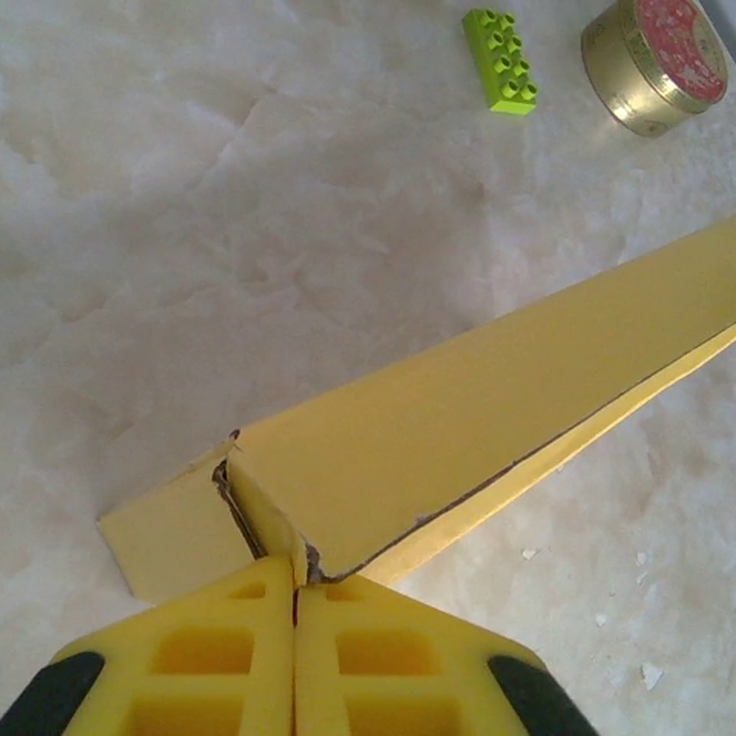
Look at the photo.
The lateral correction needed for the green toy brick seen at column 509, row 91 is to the right.
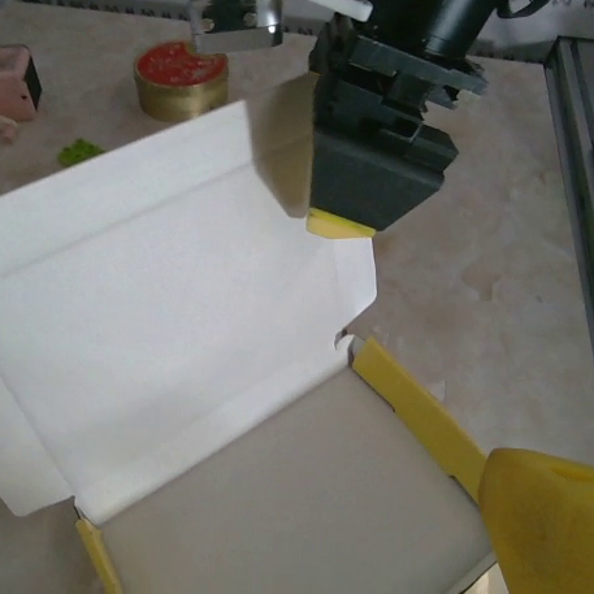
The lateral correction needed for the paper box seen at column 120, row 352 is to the left.
